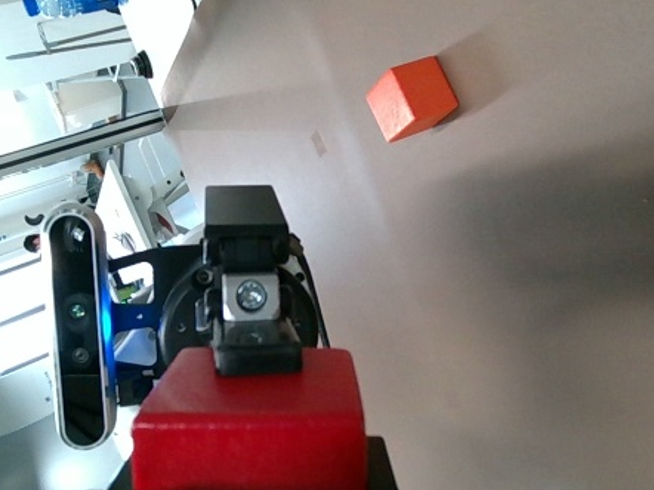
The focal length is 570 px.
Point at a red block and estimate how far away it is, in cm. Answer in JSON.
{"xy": [249, 464], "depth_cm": 12.1}
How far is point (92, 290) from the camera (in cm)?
28.0
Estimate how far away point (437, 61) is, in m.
0.492
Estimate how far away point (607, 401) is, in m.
0.462
